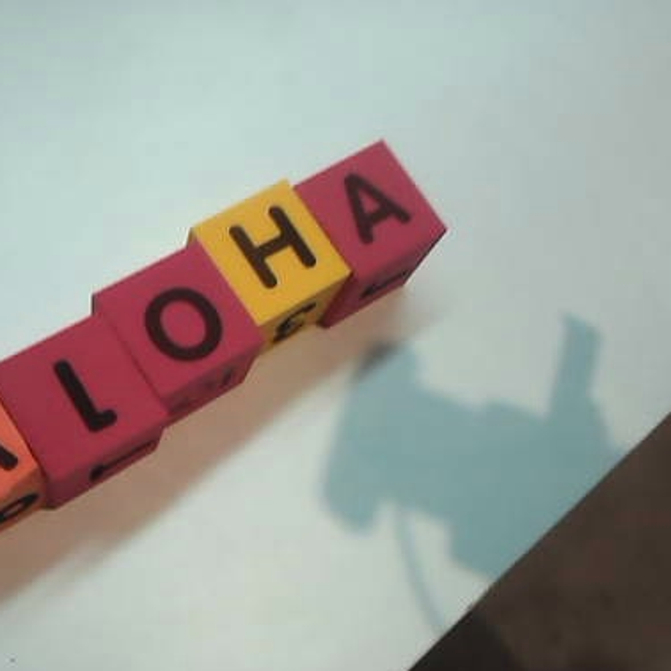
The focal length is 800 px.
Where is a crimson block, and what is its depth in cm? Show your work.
Location: (80, 403)
Endpoints: (46, 340), (114, 473)
Size in the image = √((114 - 46)² + (473 - 340)²) = 149 px
Physical size ≈ 6.0 cm
Distance from the camera = focal length × physical size / size in the image = 800 × 6.0 / 149 = 32.2 cm
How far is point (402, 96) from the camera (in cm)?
43.2
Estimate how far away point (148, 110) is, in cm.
40.2
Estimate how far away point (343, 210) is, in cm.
34.4
